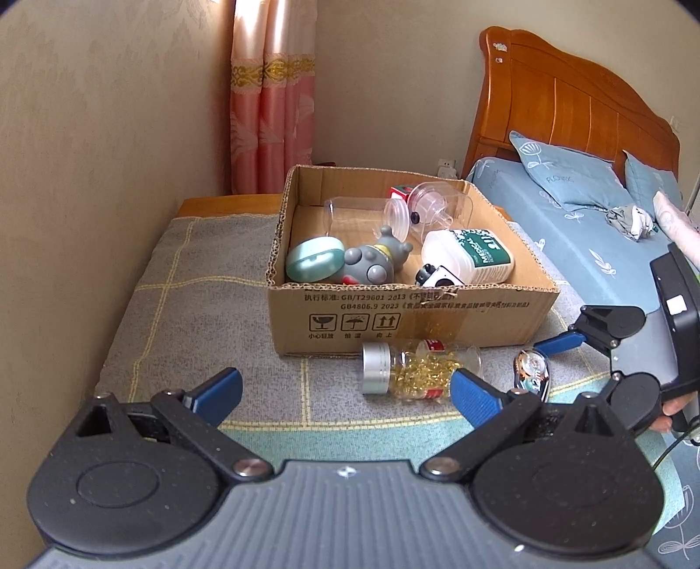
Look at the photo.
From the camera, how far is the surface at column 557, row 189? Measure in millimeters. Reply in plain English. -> The surface at column 557, row 189 sits 961 millimeters from the camera.
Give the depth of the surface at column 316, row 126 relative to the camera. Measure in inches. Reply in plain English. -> The surface at column 316, row 126 sits 49.4 inches from the camera.
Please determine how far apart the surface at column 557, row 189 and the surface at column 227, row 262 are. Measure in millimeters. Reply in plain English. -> A straight line from the surface at column 557, row 189 to the surface at column 227, row 262 would be 1143 millimeters long.
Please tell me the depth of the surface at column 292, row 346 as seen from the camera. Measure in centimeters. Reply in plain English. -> From the lens, the surface at column 292, row 346 is about 25.8 centimeters away.
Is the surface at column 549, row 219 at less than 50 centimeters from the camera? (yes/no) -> no
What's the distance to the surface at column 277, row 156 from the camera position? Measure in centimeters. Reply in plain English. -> The camera is separated from the surface at column 277, row 156 by 70.1 centimeters.
